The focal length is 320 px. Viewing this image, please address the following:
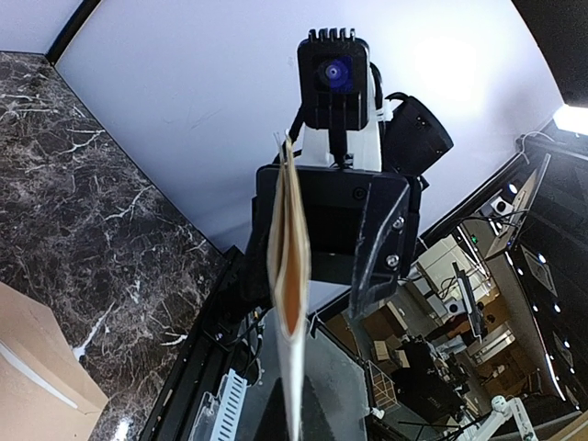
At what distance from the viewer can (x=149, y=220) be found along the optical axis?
0.560 m

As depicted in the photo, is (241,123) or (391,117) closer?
(391,117)

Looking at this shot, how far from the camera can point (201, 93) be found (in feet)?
2.124

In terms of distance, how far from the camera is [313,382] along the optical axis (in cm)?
61.8

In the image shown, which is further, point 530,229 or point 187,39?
point 530,229

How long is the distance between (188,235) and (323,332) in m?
0.452

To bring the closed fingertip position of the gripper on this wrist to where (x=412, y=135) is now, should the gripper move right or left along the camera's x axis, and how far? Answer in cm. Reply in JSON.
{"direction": "right", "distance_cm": 9.5}

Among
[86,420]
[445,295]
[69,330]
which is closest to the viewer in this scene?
[86,420]

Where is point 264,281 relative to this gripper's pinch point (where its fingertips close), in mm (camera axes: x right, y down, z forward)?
(-11, -30, 33)

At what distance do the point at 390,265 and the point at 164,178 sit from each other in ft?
2.202

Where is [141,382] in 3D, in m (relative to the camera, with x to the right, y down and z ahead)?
(-0.180, 0.199, 0.328)

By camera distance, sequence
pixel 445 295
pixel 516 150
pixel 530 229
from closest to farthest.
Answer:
pixel 516 150
pixel 445 295
pixel 530 229

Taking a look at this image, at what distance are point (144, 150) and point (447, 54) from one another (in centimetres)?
74.0

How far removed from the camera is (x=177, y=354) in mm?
409

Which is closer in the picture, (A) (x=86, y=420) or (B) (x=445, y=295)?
(A) (x=86, y=420)

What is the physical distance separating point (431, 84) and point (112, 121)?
2.489 feet

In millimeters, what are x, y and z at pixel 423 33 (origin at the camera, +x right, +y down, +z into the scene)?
(299, -410, 559)

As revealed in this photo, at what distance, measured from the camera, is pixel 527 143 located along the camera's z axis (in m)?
0.578

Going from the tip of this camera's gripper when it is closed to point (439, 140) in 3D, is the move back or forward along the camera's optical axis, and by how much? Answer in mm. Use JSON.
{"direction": "forward", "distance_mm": 129}

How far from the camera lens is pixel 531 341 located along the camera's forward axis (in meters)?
4.107

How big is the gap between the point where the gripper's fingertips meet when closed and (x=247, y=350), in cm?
48.2

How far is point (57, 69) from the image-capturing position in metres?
0.637

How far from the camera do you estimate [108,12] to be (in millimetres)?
583

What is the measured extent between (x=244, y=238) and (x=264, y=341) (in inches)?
10.37

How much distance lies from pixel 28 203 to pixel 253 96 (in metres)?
0.485

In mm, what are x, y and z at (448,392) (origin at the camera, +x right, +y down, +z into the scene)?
(1835, 1925, 2872)

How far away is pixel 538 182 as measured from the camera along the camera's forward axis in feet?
1.598
